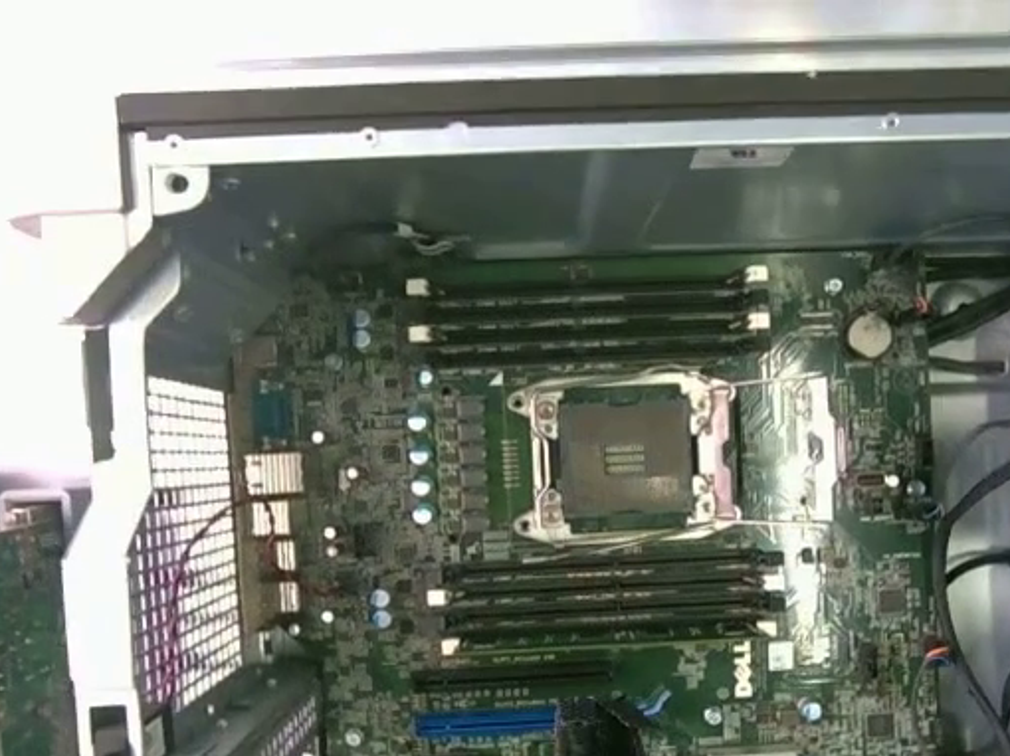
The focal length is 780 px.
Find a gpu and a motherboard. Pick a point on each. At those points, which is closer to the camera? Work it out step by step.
Gpu: pixel (28, 691), depth ~ 30.1 cm
Motherboard: pixel (605, 497), depth ~ 35.2 cm
Comparison: 30.1 < 35.2
Closer: gpu
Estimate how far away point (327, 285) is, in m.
0.347
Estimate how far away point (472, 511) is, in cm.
34.8
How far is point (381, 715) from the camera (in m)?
0.354
